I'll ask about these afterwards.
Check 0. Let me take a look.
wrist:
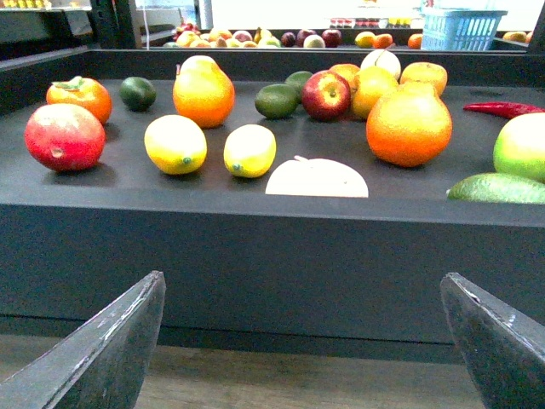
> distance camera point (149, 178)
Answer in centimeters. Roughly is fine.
Roughly 38 centimeters.
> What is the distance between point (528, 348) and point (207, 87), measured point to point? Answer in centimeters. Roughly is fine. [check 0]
Roughly 51 centimeters.
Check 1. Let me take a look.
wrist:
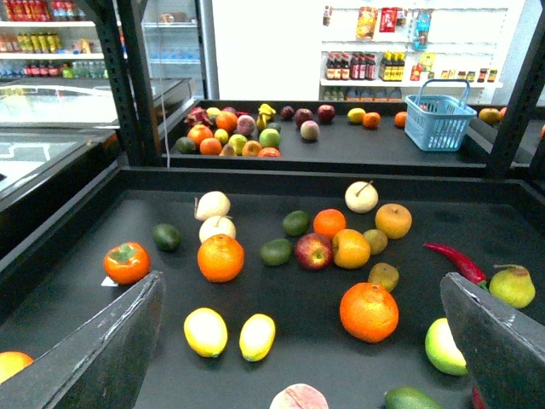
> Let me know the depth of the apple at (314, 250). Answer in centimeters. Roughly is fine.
Roughly 72 centimeters.
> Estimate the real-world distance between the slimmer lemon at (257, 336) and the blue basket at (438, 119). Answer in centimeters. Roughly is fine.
Roughly 119 centimeters.
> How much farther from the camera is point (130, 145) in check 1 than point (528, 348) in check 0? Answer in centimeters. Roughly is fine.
94 centimeters.
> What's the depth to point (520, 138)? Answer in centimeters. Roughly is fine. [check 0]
Roughly 35 centimeters.
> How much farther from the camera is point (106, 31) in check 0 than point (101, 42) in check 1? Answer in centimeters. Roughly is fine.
17 centimeters.
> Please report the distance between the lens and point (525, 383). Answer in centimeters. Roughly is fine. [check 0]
Roughly 7 centimeters.
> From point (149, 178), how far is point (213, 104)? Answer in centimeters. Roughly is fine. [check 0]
Roughly 19 centimeters.
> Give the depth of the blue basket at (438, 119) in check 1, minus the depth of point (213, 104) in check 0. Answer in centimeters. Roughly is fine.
83 centimeters.
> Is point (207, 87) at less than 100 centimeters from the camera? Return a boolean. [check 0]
True
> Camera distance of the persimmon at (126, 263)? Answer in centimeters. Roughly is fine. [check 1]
Roughly 68 centimeters.
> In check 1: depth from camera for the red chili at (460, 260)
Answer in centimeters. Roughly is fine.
Roughly 74 centimeters.
